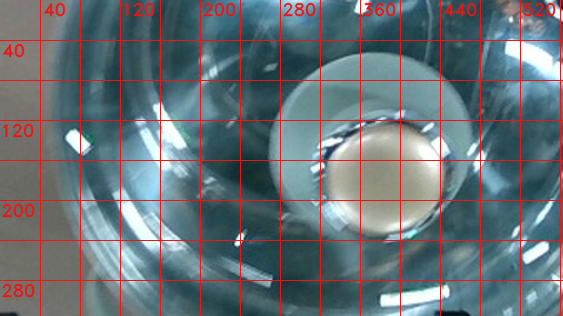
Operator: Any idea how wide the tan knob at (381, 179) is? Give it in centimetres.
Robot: 3.6 cm
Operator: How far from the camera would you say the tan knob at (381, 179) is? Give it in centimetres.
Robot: 21.9 cm
